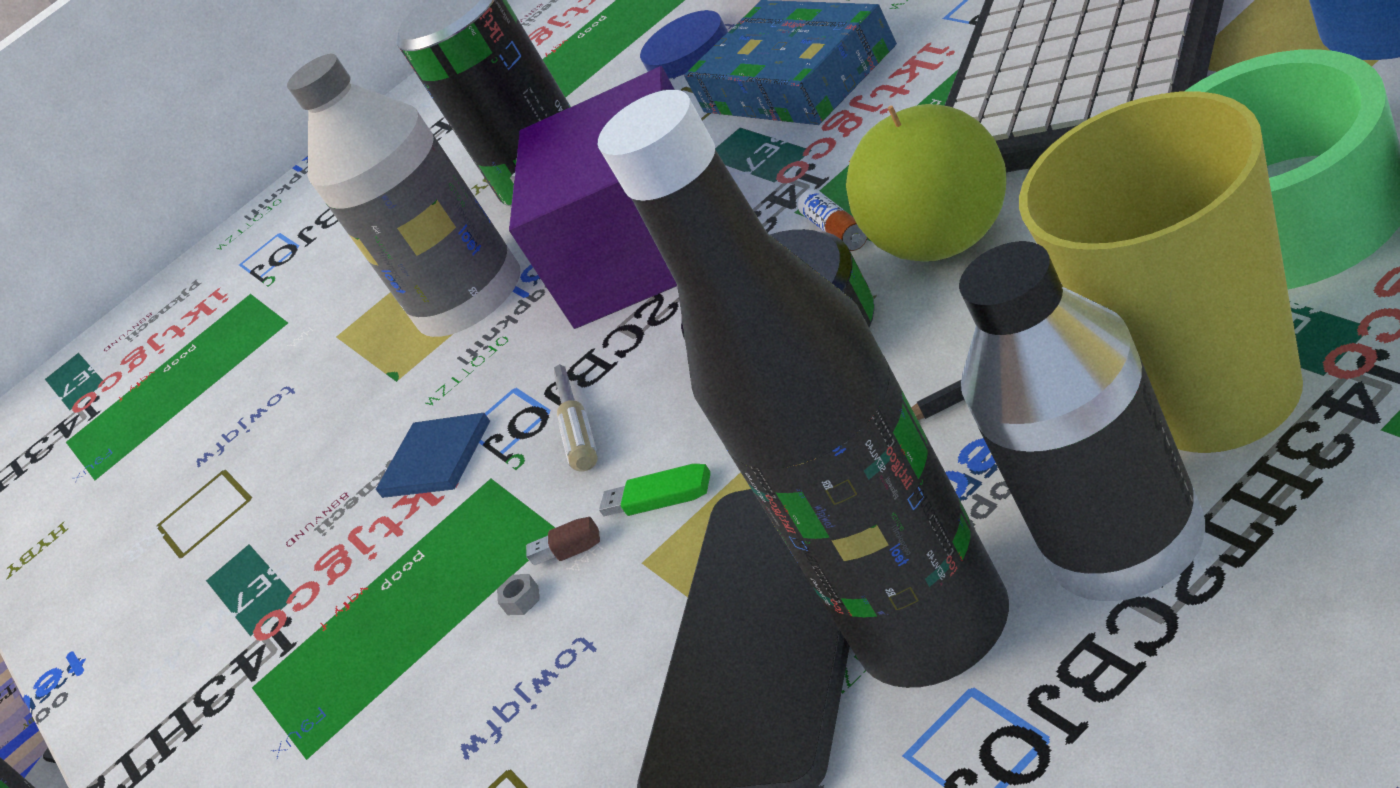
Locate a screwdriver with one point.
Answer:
[574, 426]

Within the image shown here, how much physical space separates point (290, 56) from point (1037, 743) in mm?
829

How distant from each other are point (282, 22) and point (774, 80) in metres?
0.432

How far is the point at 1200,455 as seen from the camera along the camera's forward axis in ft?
2.051

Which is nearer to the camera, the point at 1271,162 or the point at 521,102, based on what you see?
the point at 1271,162

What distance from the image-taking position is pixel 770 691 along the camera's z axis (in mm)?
625

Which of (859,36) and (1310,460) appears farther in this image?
(859,36)

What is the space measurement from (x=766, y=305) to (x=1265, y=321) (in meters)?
0.188

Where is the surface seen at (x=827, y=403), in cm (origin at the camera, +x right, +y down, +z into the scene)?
(3.9, 0.3, 52.7)

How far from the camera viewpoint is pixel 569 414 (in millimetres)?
806

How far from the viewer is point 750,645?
647 mm

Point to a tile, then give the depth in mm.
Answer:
(433, 455), 849 mm

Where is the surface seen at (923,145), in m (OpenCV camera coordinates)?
(0.097, -0.108, 0.744)

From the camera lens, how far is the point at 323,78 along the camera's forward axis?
868 millimetres

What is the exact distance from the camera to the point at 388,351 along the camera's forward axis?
962 millimetres

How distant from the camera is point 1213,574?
0.583m

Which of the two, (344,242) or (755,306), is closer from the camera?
(755,306)

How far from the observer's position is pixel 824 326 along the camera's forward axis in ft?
1.721

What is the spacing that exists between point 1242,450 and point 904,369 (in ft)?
0.544
